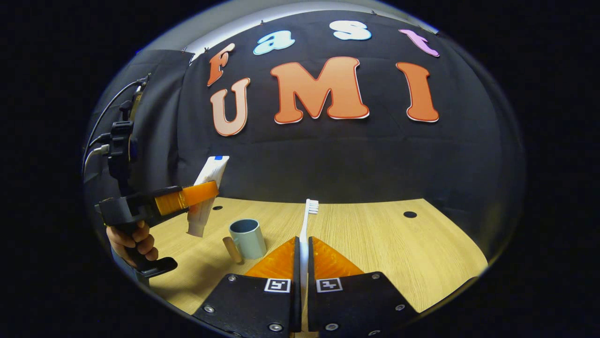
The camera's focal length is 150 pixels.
Is the camera more than 4 cm away from the point at (296,257)? Write 1 for yes and 0 for no.
1
Any idea how far the point at (199,80) is from the point at (368,102), in centimeters?
103.2 cm.
What's the z-distance of the point at (182,146) from the camera, in centimeters?
76.2 cm.
